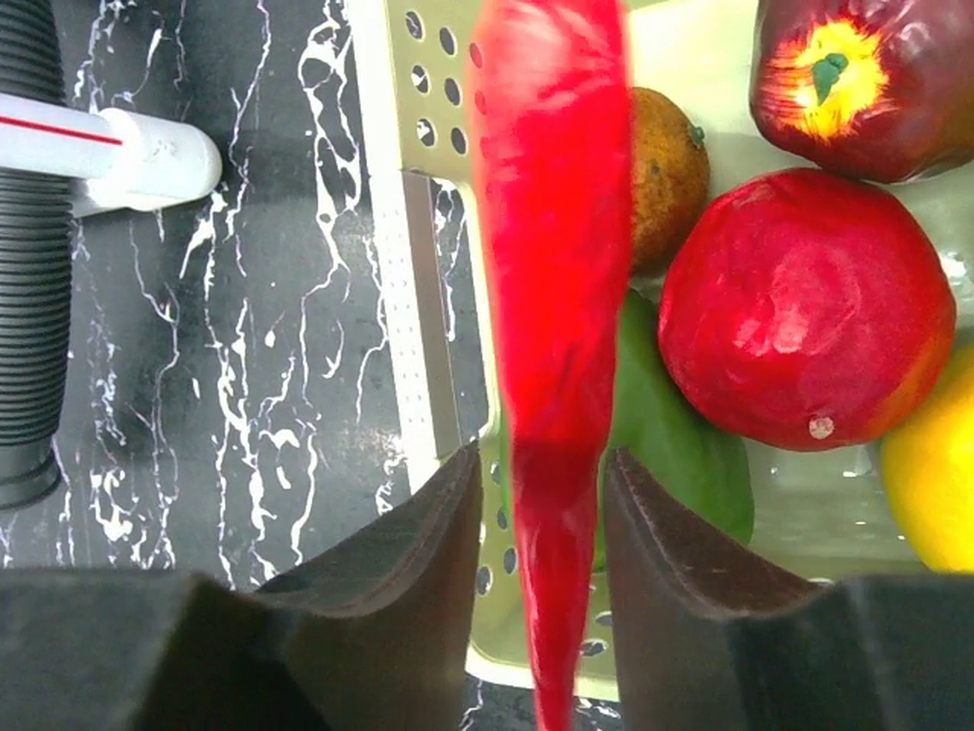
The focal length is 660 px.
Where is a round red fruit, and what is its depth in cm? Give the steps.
Pixel: (801, 305)
Edges: (669, 271), (949, 352)
Apparent size = √((949 − 669)² + (352 − 271)²) = 291 px
Real size ≈ 7.0 cm
Depth = focal length × real size ÷ apparent size = 660 × 7.0 ÷ 291 = 15.9 cm
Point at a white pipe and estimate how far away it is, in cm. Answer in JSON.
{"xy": [57, 143], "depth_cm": 24.1}
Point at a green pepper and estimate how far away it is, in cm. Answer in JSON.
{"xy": [682, 440], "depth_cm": 17.6}
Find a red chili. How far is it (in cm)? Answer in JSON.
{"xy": [553, 227], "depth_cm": 12.7}
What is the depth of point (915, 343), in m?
0.15
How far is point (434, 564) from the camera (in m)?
0.08
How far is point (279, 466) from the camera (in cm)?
32.1
